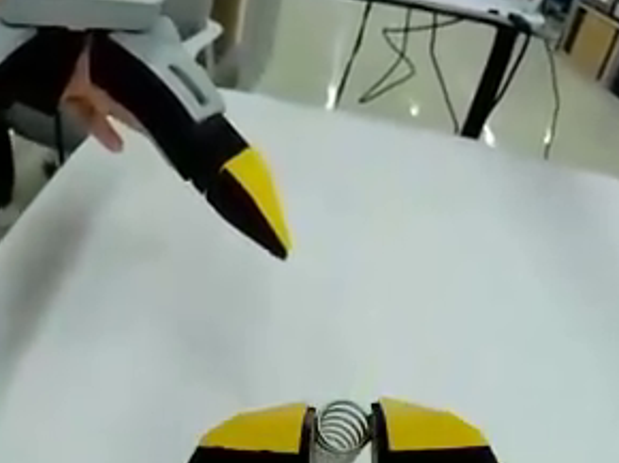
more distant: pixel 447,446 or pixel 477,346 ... Pixel 477,346.
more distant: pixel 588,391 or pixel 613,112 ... Pixel 613,112.
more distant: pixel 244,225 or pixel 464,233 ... Pixel 464,233.
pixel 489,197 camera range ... 39.9 cm.
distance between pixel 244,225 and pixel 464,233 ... 21.9 cm.
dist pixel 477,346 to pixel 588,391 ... 8.7 cm.
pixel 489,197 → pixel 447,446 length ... 35.3 cm.
